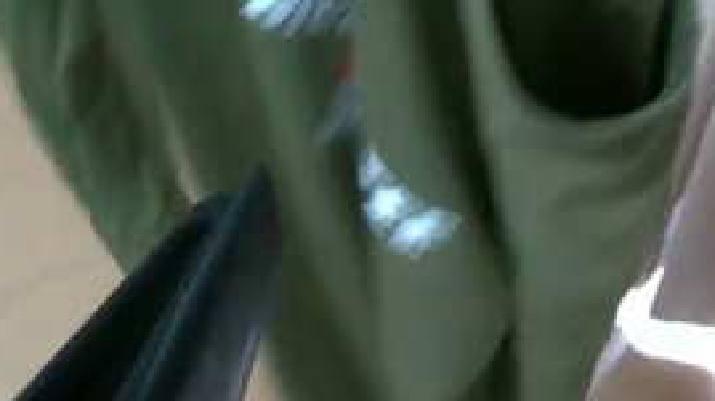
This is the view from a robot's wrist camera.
Prompt: From the camera, how far is the spot at (6, 298) (millimetres)? No need to be exact. Leave out the unit.
Response: 1379

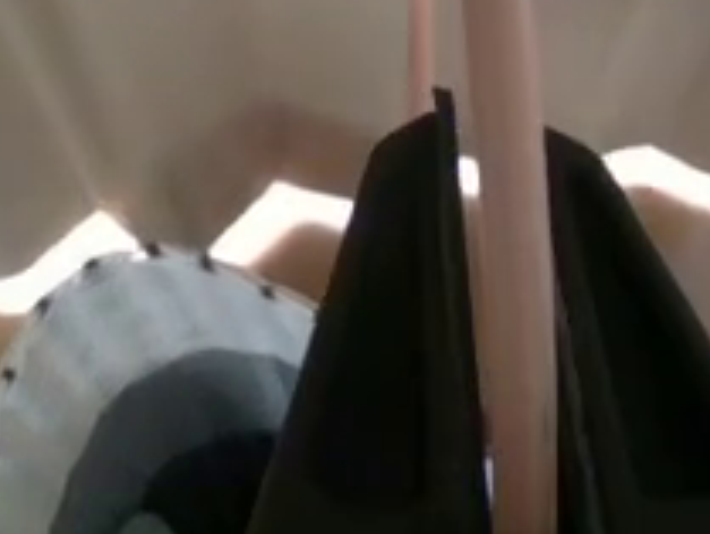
Prompt: From the camera, how far is the spot at (107, 484) (millimetres)? No need to be exact. Leave out the unit.
Response: 788

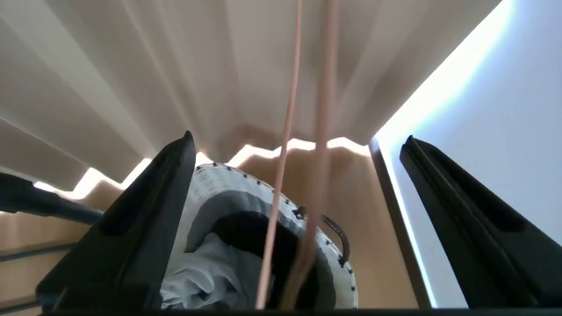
Prompt: From the camera, how far is the spot at (407, 209) (millimetres)? No need to be exact. Leave out the unit.
Response: 999

